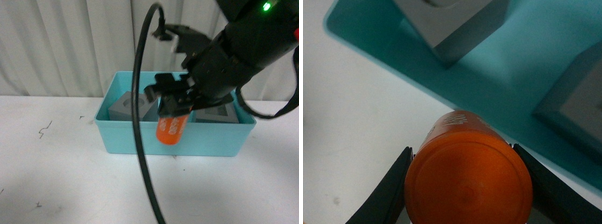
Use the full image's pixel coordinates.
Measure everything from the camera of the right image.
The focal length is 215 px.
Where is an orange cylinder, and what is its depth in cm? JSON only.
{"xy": [468, 183], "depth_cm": 7.3}
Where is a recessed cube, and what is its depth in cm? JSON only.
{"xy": [448, 6], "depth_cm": 19.8}
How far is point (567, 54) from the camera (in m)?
0.248
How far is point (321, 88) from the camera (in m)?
0.295
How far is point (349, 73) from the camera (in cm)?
29.1
